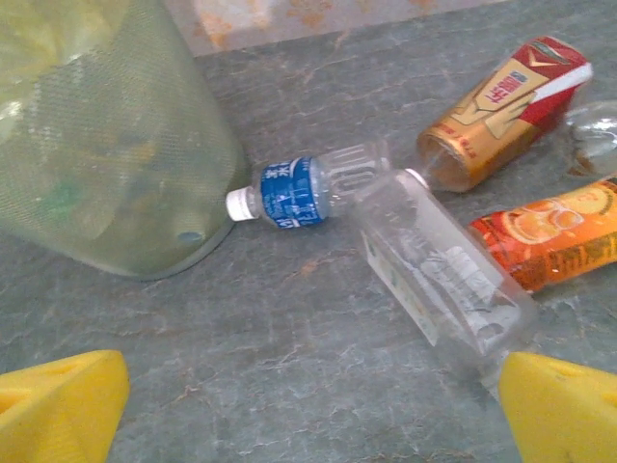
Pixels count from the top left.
Is a small leftward camera yaw a good way to centre the red-and-gold bottle at (505, 106)? Answer in JSON. -> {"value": "no"}
Looking at this photo, which side of the blue-labelled bottle at (289, 191) holds the red-and-gold bottle at (505, 106), left or right? Answer in JSON. -> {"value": "right"}
When handing tools across in bottom-to-top image order, which of the red-and-gold bottle at (505, 106) or the blue-labelled bottle at (289, 191) passes over last? Answer in JSON. -> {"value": "the red-and-gold bottle"}
